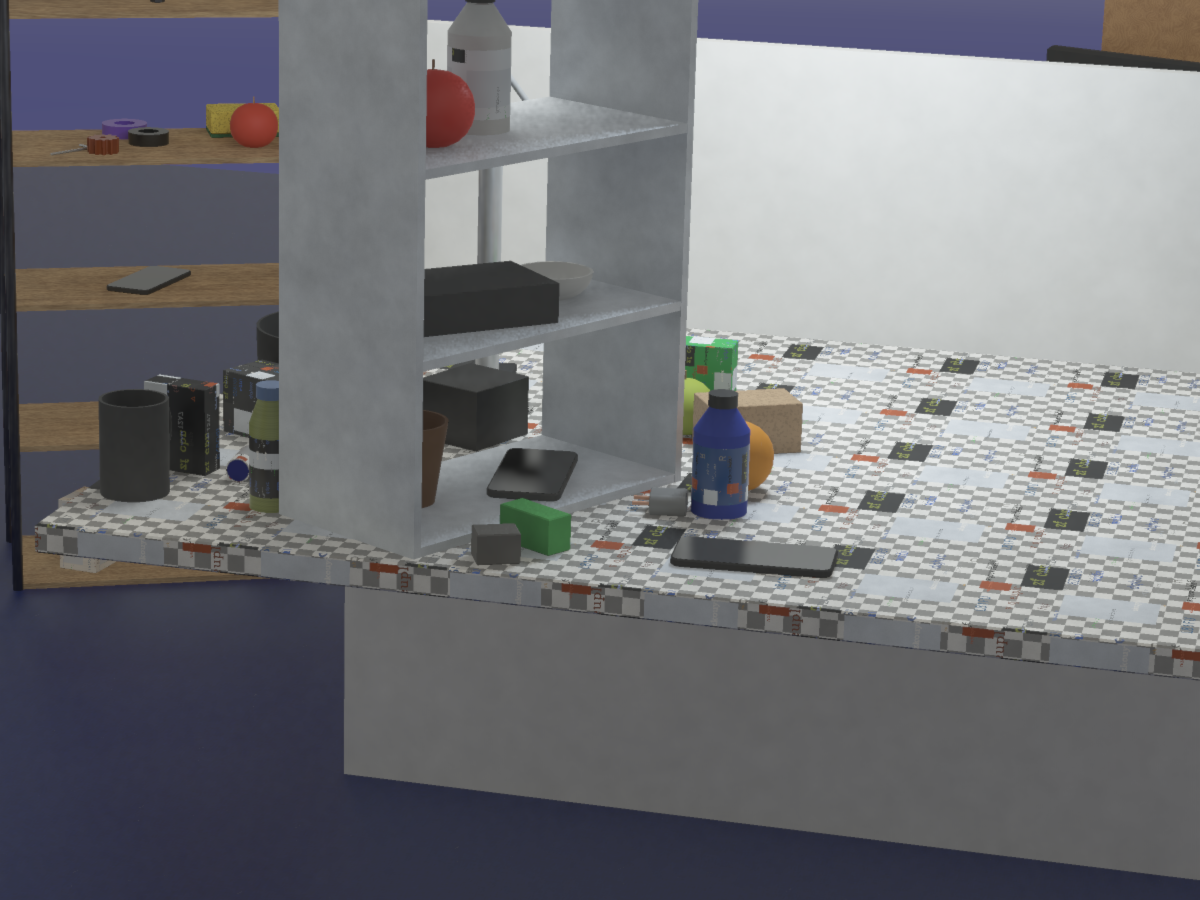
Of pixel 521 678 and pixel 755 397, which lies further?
pixel 521 678

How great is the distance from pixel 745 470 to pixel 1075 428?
0.529 metres

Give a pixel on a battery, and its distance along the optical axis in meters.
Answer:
(239, 466), 3.297 meters

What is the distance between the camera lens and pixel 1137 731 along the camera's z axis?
3.973 m

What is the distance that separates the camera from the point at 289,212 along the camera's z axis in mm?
3107

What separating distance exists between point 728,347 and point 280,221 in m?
0.622

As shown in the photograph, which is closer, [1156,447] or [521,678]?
[1156,447]

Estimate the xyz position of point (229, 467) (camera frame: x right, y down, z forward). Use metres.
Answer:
(-0.381, 0.018, 3.299)

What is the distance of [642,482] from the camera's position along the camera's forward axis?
3309 mm

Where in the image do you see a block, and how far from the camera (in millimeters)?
(538,526), 3100 millimeters

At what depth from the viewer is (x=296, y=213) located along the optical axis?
122.04 inches

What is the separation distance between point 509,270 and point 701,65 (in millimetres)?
750

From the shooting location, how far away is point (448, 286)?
10.332 ft

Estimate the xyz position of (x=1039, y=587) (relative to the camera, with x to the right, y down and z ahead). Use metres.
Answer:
(0.418, 0.131, 3.050)

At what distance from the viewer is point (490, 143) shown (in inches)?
122.39

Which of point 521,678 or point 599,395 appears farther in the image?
point 521,678

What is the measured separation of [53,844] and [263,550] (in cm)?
106.0

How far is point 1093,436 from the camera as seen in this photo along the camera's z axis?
11.667ft

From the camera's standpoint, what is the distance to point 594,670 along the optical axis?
4.131 meters
